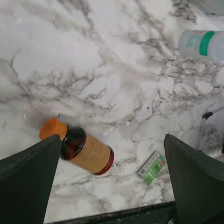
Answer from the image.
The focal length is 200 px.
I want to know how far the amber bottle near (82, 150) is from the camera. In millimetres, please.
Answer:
232 millimetres
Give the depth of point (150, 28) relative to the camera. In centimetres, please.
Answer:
28.3 centimetres
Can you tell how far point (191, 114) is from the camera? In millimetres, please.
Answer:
418 millimetres
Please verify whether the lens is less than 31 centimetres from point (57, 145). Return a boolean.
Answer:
True
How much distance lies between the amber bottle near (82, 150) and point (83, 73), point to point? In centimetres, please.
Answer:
9.6 centimetres
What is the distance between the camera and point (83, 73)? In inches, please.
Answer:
9.8 inches
